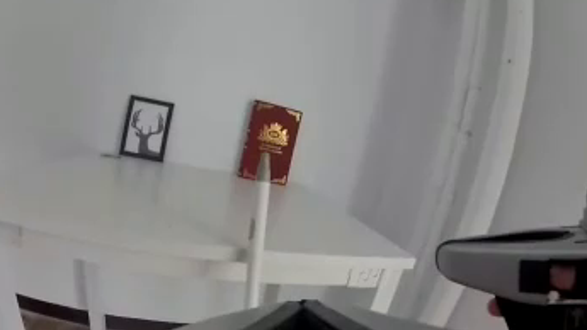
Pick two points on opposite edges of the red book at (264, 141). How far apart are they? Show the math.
True span ≈ 16.6 cm
Opposite edges: (246, 138), (292, 148)
Span in the image = √((292 - 246)² + (148 - 138)²) = 47 px
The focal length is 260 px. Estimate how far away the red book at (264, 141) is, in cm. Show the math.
Distance from the camera = focal length × true span / span in the image = 260 × 16.6 / 47 = 91.8 cm
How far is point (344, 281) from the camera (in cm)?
43.8
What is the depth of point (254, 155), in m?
0.869
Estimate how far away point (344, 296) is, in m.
1.105
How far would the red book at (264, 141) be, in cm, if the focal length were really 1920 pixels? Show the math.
Distance from the camera = focal length × true span / span in the image = 1920 × 16.6 / 47 = 678.1 cm
